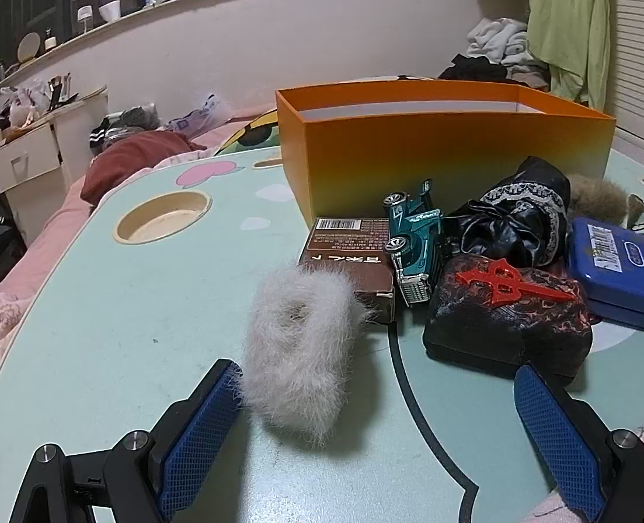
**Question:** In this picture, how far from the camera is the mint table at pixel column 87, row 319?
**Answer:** about 0.164 m

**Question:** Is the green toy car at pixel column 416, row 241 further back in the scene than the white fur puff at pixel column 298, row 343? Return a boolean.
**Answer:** true

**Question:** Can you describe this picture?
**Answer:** A gripper reaches over a pale green table holding an open box and a cluster of small items, with a bed and clothes in the background.

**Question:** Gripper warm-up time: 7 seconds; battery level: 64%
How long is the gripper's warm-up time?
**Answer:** 7 seconds

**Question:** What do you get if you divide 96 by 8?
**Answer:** Dividing 96 by 8 gives 12.

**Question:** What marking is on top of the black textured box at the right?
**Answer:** It has a raised red design shaped like a sword or ornate cross.

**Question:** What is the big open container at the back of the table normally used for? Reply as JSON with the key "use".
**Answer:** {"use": "holding or storing things"}

